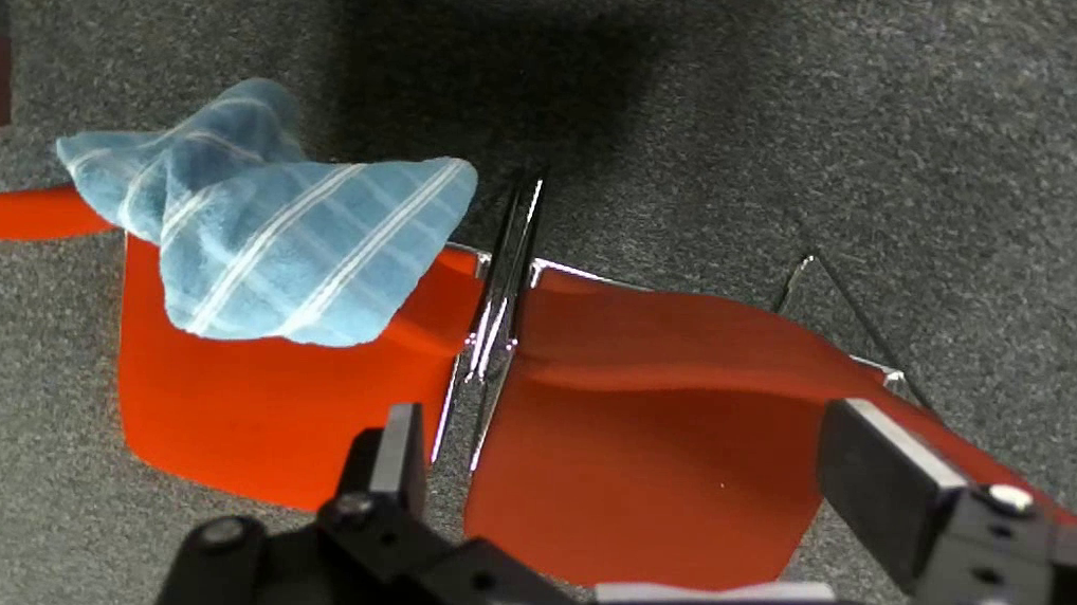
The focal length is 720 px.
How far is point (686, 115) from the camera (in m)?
1.167
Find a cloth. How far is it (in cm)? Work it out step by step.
Pixel: (299, 241)
Opposite edges: (63, 137), (416, 283)
Apparent span = sqrt((416 - 63)**2 + (283 - 137)**2) = 382 px
True span ~ 29.5 cm
Distance from the camera = focal length * true span / apparent span = 720 * 29.5 / 382 = 55.6 cm
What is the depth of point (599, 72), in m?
1.156
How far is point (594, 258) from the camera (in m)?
1.281
